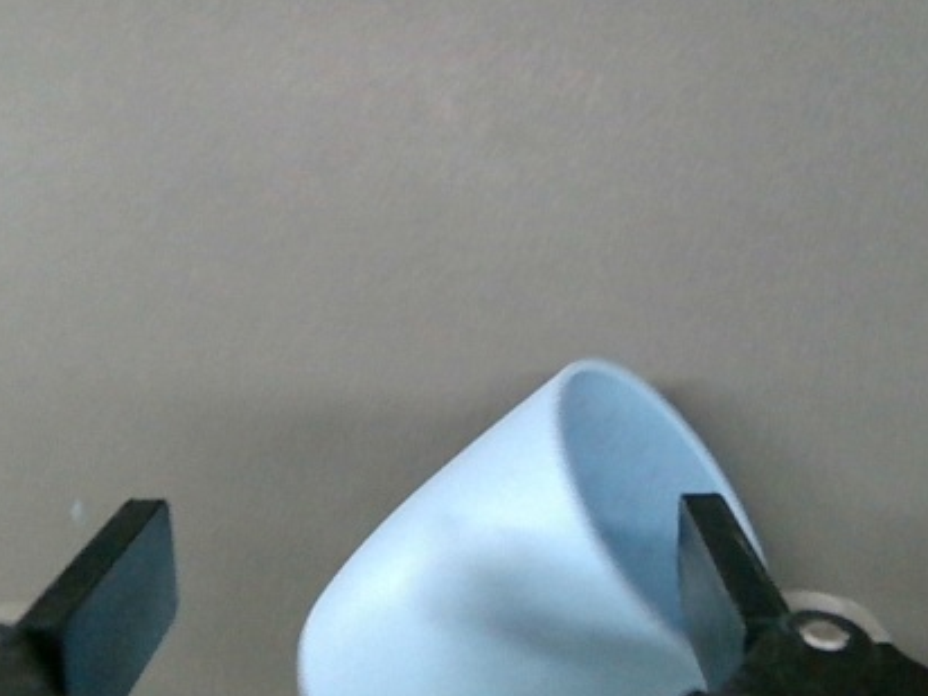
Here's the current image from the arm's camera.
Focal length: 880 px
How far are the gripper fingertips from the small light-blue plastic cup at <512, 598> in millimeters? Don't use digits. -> twenty-one millimetres
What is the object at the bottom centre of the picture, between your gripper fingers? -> It is a light-blue cup lying on its side.
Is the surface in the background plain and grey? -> Yes, the background is a plain grey surface.
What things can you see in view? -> I can see a light-blue cup, my two dark gripper fingers and a plain grey surface.
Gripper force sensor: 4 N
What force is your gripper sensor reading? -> 4 N
